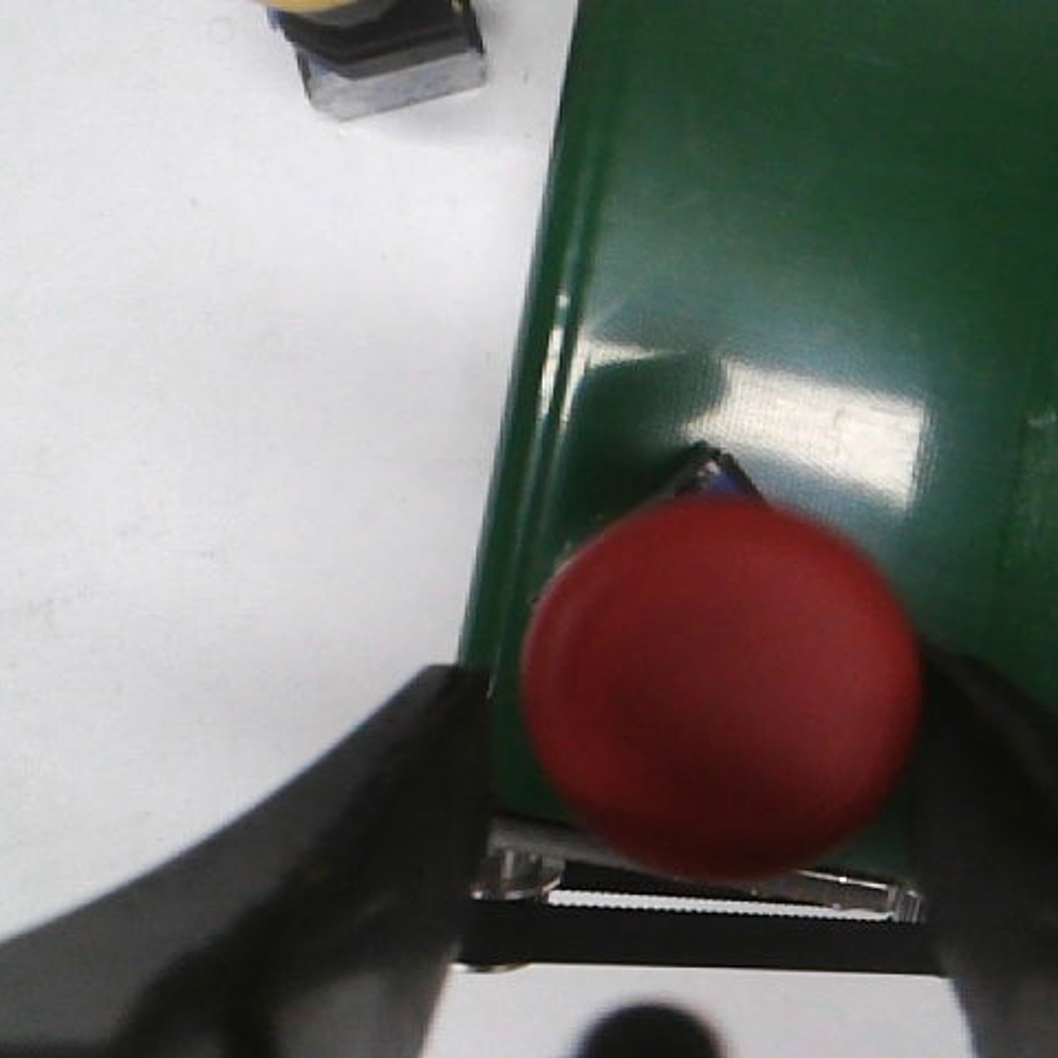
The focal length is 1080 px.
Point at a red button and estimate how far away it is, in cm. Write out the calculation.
Pixel: (724, 688)
Edges: (602, 536), (843, 838)
Apparent size = √((843 - 602)² + (838 - 536)²) = 386 px
Physical size ≈ 3.9 cm
Distance from the camera = focal length · physical size / apparent size = 1080 · 3.9 / 386 = 10.9 cm
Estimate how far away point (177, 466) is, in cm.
24.1
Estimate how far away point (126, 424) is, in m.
0.240
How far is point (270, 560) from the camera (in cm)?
24.3
